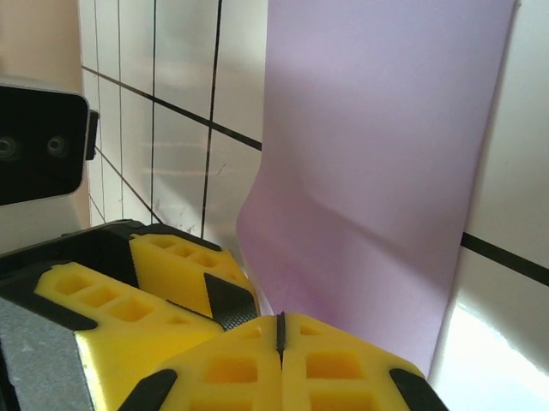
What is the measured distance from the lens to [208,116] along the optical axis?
0.664 ft

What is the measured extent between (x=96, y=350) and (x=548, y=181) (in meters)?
0.118

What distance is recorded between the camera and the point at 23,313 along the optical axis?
93 mm

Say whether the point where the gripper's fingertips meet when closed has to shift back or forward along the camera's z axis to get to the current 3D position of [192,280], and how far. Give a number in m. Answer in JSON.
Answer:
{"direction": "forward", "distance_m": 0.038}

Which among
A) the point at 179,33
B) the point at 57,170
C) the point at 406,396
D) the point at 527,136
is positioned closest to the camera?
the point at 406,396

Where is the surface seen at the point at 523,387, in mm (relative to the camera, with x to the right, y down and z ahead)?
(64, 46, 87)

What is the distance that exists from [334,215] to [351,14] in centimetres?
7.1

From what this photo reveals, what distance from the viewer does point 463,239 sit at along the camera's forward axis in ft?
0.309

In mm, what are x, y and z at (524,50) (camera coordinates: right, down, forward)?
(58, -37, 78)

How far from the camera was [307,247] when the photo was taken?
14.7 cm

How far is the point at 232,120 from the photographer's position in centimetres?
18.2

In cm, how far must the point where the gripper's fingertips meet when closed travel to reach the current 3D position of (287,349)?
2.3

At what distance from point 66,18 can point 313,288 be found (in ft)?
1.796

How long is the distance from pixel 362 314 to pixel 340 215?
38 mm

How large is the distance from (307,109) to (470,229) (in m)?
0.075

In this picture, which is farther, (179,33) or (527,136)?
(179,33)

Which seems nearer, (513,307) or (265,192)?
(513,307)

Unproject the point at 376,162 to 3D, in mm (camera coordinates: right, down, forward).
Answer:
(34, -16, 114)

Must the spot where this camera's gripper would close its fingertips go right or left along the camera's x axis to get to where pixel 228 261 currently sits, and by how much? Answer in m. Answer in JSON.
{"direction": "left", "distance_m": 0.021}

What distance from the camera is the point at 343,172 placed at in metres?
0.126

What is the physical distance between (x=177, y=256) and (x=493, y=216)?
0.111 metres

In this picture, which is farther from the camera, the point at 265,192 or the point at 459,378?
the point at 265,192

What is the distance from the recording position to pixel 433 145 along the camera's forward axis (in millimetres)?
98

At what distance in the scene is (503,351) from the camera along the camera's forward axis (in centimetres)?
8.9

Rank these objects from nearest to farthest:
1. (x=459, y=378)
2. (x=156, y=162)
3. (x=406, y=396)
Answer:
(x=406, y=396) → (x=459, y=378) → (x=156, y=162)

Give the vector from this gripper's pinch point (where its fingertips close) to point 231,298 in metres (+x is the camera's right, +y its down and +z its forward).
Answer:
(-0.018, -0.001, 0.032)

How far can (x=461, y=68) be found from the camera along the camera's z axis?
8.9cm
